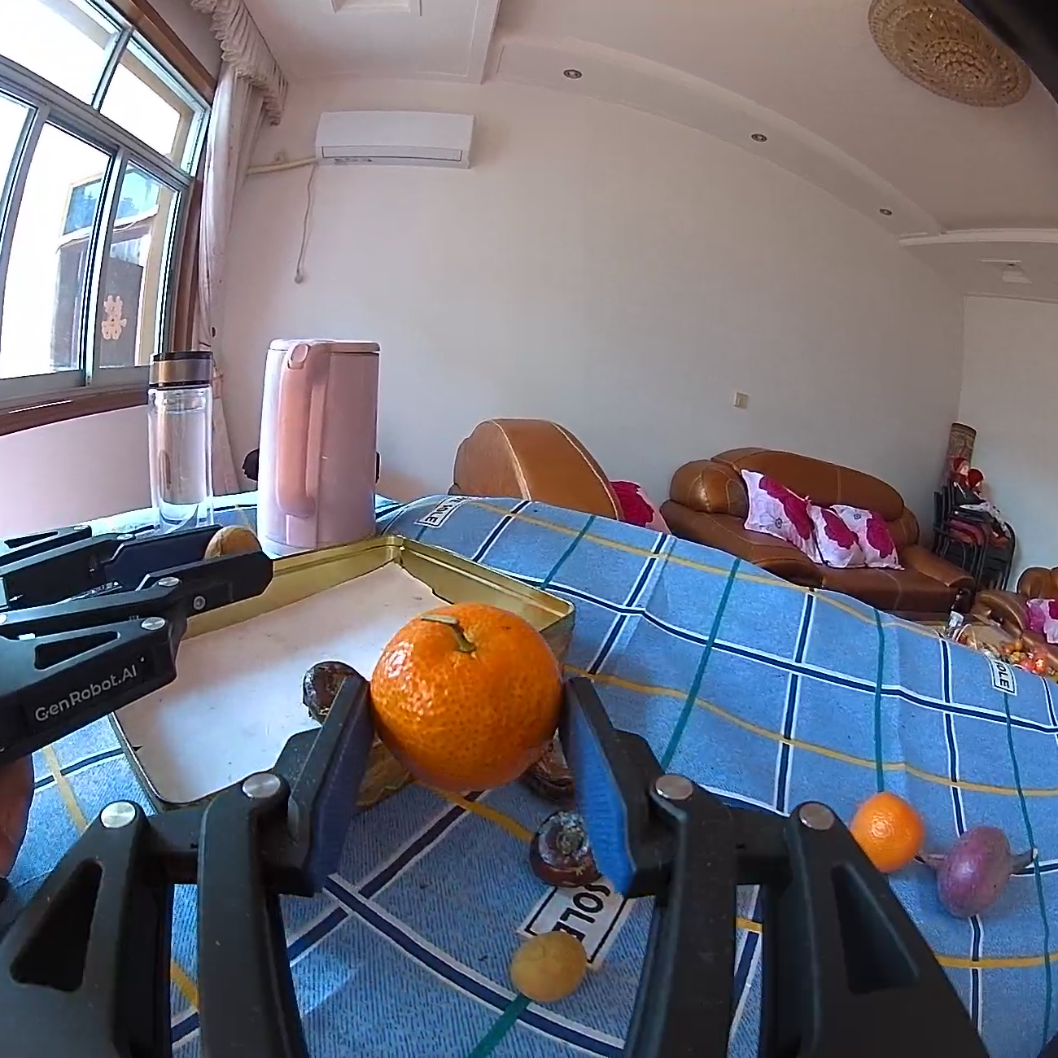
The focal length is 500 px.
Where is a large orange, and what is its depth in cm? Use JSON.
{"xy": [464, 681], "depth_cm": 10.0}
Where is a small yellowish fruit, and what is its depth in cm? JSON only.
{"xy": [549, 964], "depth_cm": 12.7}
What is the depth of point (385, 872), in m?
0.18
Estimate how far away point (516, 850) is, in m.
0.20
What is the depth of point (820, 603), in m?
0.35
